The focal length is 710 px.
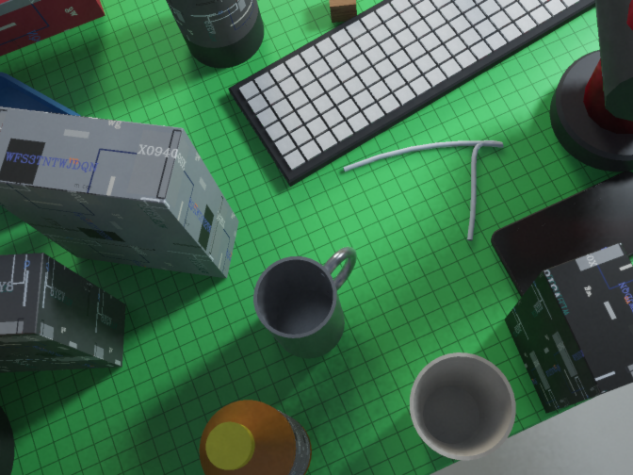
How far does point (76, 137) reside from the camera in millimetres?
531

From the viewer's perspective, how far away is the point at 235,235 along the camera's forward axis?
0.72 meters

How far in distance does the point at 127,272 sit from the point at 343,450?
0.28 m

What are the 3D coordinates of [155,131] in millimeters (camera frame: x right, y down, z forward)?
(-118, -78, 527)

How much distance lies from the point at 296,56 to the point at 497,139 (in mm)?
230

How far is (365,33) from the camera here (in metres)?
0.76

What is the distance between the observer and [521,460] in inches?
58.27

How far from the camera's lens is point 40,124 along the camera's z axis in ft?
1.76

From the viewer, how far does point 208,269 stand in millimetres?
680

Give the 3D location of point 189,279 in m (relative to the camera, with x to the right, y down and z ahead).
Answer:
(-0.126, 0.042, 0.710)

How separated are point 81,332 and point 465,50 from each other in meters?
0.47

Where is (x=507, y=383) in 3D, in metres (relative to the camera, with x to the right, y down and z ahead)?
(0.148, 0.113, 0.548)

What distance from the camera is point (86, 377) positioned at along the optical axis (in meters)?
0.69

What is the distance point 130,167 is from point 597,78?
42.4 cm

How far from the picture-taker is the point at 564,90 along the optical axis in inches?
27.44

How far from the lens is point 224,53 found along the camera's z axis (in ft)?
2.48

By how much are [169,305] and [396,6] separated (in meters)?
0.40
